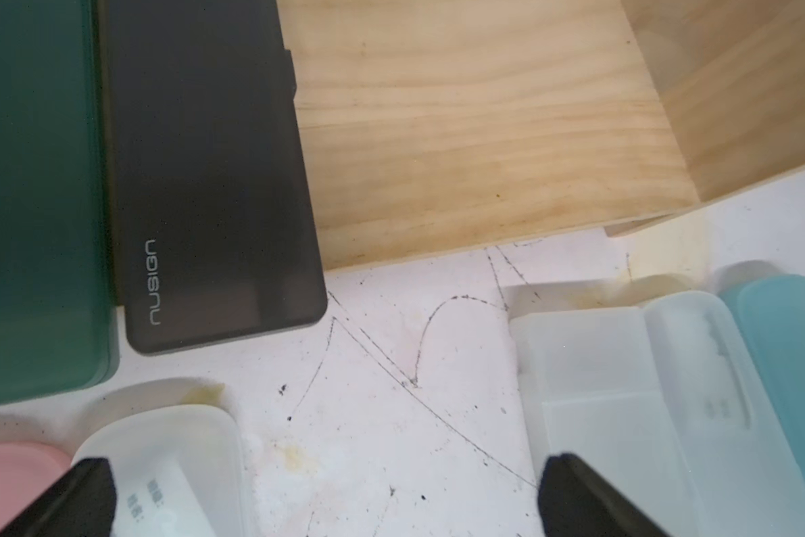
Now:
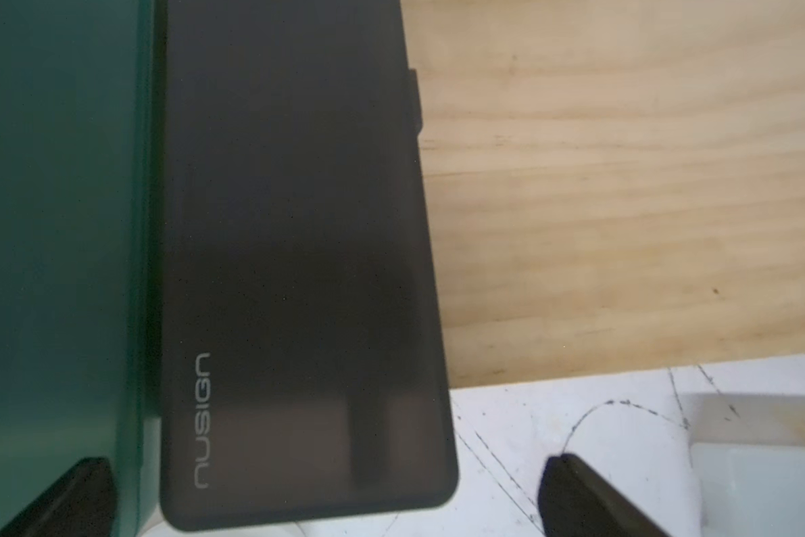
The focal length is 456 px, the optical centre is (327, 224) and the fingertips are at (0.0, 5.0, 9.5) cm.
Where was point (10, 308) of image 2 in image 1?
out of view
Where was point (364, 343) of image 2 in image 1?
[263, 232]
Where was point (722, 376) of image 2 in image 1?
[529, 272]
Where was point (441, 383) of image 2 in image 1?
[316, 259]
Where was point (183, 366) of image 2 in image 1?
[136, 248]
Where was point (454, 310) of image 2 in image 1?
[328, 218]
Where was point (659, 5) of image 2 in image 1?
[461, 9]
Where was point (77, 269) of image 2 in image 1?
[49, 197]
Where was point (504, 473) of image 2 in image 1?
[382, 354]
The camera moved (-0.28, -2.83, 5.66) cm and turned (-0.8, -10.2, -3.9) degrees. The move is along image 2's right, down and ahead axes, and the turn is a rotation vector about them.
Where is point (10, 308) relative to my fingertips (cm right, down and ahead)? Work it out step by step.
Same point in image 1: out of view, so can't triangulate
Depth ≈ 10.8 cm
Right of the camera = (x - centre x) · depth / focal length = (10 - 327) · 10.8 / 456 = -7.5 cm
Down from the camera = (y - centre y) · depth / focal length = (308 - 224) · 10.8 / 456 = 2.0 cm
Offset = (right, down, depth) - fingertips = (-7.5, 2.0, 10.8) - (0.0, 5.0, 9.5) = (-7.5, -3.0, 1.3) cm
Between the fingers? no
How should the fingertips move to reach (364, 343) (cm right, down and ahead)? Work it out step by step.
Same point in image 1: (263, 232)
Lens distortion: small
With the camera's turn undone = (263, 232) rotated by (0.8, 10.2, 3.9) degrees = (344, 224)
Shift in y = 224 - 343 = -119 px
Pixels from centre = 224 - 224 = 0 px
Depth = (focal length · move down - pixels from centre · move ahead) / shift = (456 · (-2.83) - 0 · 5.66) / (-119) = (-1290.48 - 0) / (-119) = -1290.48 / (-119) = 10.8 cm
Right of the camera = (x - centre x) · depth / focal length = (364 - 327) · 10.8 / 456 = 0.9 cm
Down from the camera = (y - centre y) · depth / focal length = (343 - 224) · 10.8 / 456 = 2.8 cm
Offset = (right, down, depth) - fingertips = (0.9, 2.8, 10.8) - (0.0, 5.0, 9.5) = (0.9, -2.2, 1.3) cm
Between the fingers? no
